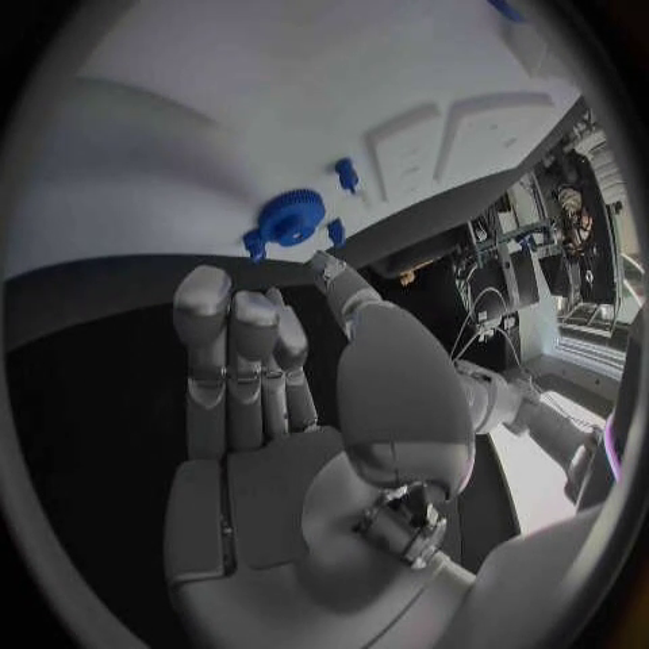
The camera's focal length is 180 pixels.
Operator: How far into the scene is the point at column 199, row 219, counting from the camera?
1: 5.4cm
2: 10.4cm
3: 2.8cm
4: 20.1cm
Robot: 2
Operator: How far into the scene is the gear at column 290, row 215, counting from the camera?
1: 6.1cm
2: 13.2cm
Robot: 2
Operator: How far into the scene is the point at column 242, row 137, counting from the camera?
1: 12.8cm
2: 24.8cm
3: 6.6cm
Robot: 3
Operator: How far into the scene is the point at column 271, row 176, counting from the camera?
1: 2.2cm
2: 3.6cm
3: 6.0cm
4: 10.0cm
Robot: 4
